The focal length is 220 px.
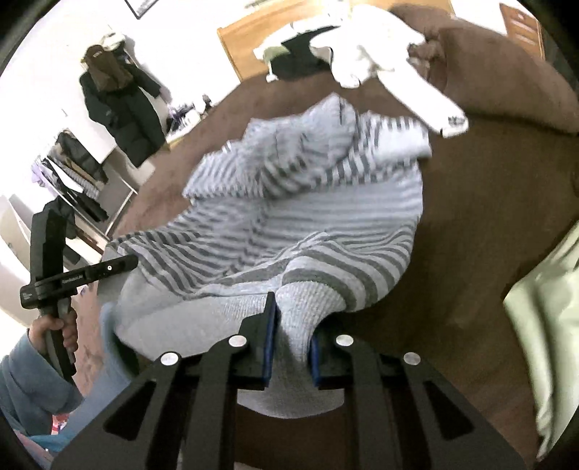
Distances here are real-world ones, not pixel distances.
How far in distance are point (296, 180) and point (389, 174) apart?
0.446 feet

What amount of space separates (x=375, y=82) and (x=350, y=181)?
47.8 cm

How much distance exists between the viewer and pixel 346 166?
29.6 cm

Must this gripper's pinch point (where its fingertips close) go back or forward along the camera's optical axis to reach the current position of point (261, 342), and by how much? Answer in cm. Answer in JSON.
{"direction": "back", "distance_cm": 5.2}

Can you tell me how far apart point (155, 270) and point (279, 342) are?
0.709 feet

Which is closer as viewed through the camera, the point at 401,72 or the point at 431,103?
the point at 431,103

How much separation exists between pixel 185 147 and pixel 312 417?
0.907 meters

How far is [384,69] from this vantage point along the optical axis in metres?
0.478

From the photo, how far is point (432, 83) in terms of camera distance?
30.0 centimetres

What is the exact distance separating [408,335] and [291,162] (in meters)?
0.265

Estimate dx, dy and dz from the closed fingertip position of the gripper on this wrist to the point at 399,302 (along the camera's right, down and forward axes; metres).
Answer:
(0.111, 0.026, 0.069)

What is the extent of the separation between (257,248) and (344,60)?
0.653 metres

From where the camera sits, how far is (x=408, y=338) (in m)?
0.174

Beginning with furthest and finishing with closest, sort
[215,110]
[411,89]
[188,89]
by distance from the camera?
[188,89] > [215,110] > [411,89]

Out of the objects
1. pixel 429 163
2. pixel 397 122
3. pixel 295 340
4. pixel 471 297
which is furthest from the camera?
pixel 397 122

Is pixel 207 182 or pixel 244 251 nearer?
pixel 244 251

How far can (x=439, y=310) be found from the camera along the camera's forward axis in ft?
0.571

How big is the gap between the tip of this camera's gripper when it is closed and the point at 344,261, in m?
0.041

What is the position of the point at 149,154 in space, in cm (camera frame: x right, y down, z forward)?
(-110.3, -68.6, 141.8)

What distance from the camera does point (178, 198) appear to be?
51.5 centimetres

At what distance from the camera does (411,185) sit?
0.256m

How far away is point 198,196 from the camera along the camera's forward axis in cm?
43.5

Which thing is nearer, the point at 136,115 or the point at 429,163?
the point at 429,163

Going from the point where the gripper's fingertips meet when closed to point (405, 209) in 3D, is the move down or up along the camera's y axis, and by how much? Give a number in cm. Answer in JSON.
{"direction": "up", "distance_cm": 7.4}

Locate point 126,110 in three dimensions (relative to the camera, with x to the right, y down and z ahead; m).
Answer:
(-1.227, -0.988, 1.128)

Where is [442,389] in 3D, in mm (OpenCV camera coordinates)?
(48, 47, 45)

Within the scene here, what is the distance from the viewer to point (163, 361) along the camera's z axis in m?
0.061
